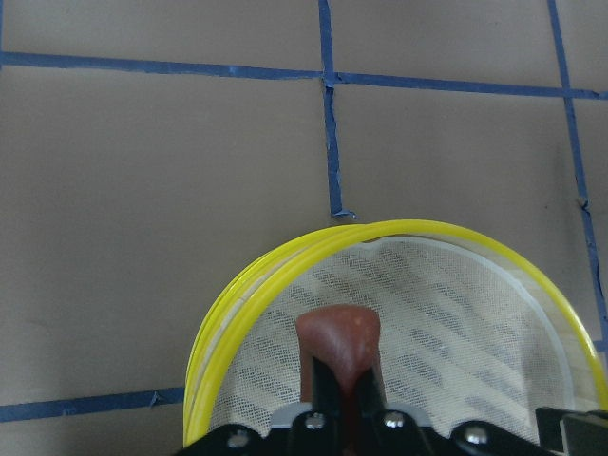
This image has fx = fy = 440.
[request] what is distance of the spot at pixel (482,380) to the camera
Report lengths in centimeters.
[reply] 25.5 cm.
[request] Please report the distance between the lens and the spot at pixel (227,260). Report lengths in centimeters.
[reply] 32.1 cm.
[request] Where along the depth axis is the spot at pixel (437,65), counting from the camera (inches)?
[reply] 15.5 in.
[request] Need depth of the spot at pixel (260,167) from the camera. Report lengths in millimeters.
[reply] 339 mm.
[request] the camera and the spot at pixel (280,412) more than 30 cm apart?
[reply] No.
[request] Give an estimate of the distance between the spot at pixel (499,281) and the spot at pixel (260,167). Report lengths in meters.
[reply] 0.186 m.
